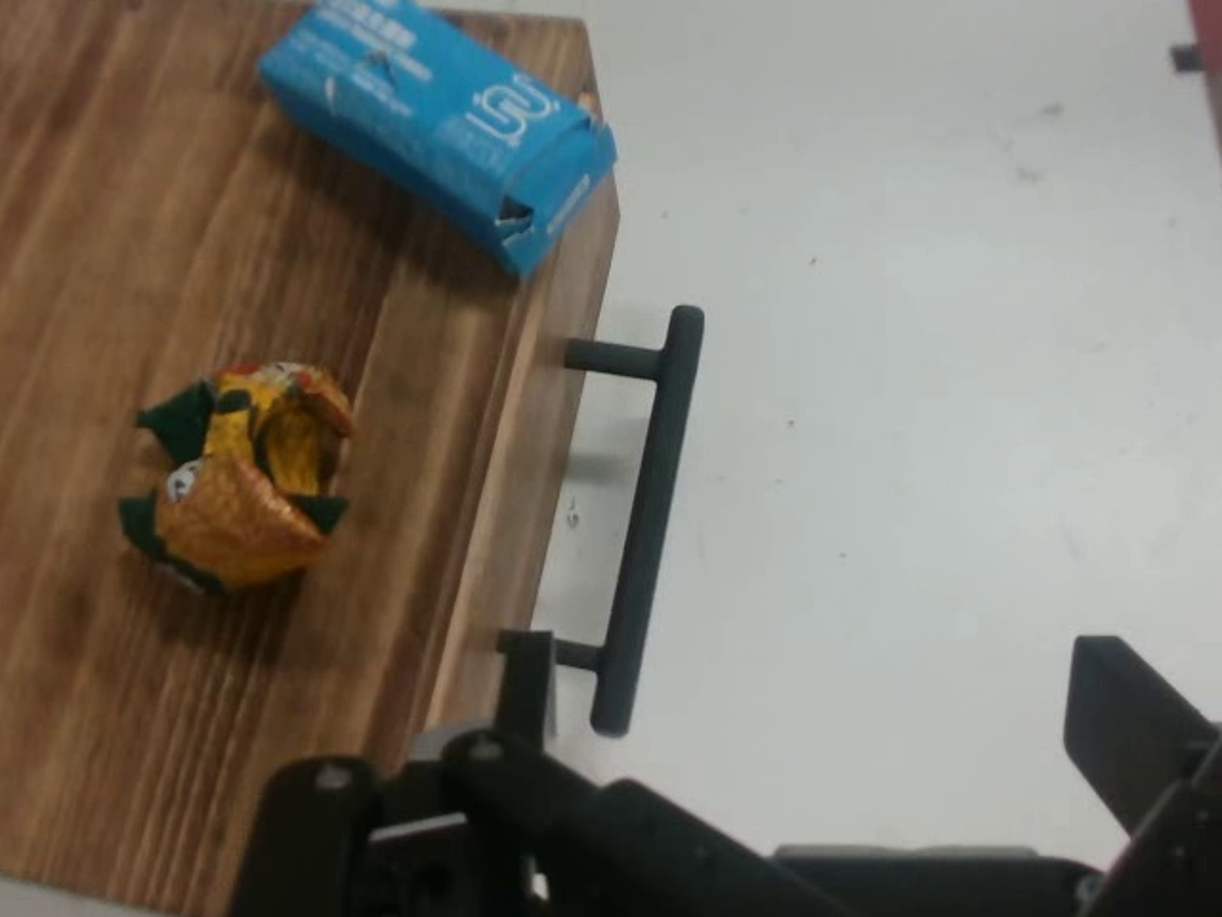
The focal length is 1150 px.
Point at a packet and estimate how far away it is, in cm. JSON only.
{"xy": [443, 119], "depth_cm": 39.0}
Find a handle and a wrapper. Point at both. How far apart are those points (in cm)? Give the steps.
Handle: pixel (644, 518), depth ≈ 45.2 cm
Wrapper: pixel (239, 478), depth ≈ 32.6 cm
Offset in the image plane ≈ 11.9 cm
Depth offset = 45.2 − 32.6 = 12.6 cm
Straight-line distance = √(offset in the image plane² + depth offset²) = √(11.9² + 12.6²) = 17.3 cm
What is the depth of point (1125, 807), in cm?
15.6
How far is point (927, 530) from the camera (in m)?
0.509
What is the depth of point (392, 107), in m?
0.396
